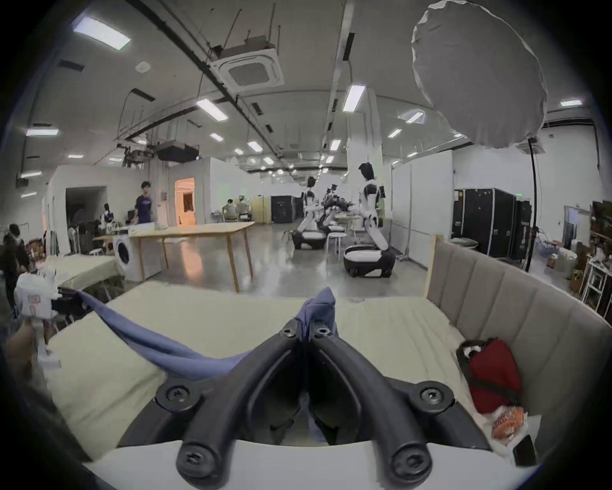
[request] Depth estimate for pixel [217, 269], please. I need it in m. Format: JSON
[reply] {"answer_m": 2.80}
[request] what is distance of pixel [378, 118] to the camera
I need it in m. Format: JSON
[reply] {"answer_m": 4.69}
[request] Identify the one closer to the camera: pixel [332, 249] or pixel [369, 262]. Format: JSON
[reply] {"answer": "pixel [369, 262]"}
[request] If I'm looking through this camera, how far away is pixel [334, 144] in m? Format: JSON
[reply] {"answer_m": 6.20}
[request] between pixel [416, 266] and pixel [349, 207] which is further from camera
Format: JSON
[reply] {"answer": "pixel [416, 266]"}
